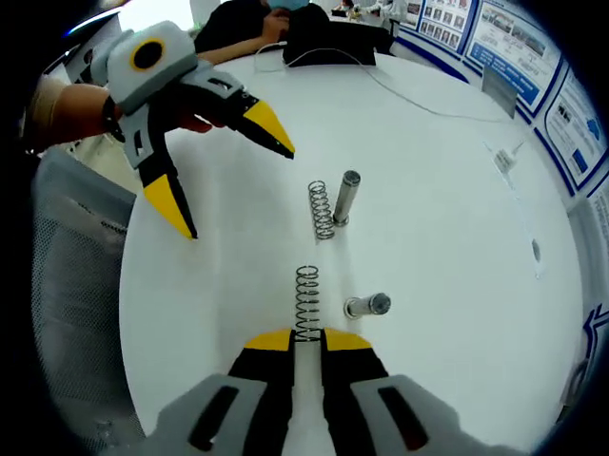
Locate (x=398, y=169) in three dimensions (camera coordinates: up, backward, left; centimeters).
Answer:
(7.3, -20.2, -10.1)

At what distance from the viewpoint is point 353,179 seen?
12.2cm

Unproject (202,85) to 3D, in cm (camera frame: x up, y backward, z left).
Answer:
(12.1, -11.2, 8.6)

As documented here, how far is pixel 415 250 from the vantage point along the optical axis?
0.17m

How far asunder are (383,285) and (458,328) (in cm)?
9.4

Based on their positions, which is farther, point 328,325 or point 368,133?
point 368,133

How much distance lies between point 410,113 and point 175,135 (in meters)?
0.38

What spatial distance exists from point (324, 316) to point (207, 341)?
9.7cm

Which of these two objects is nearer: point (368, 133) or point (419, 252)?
point (419, 252)

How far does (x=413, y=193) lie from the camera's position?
190mm

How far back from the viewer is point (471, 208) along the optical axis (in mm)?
187

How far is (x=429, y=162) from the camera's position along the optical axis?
0.21 meters

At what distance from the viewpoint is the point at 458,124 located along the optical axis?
0.870 ft

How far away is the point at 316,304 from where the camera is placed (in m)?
0.15

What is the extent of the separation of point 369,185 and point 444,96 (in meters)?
0.42

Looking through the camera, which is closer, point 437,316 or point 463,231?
point 437,316

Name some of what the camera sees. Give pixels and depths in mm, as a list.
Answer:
- pin (367, 306): 98 mm
- spring (306, 302): 145 mm

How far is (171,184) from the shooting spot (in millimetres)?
109
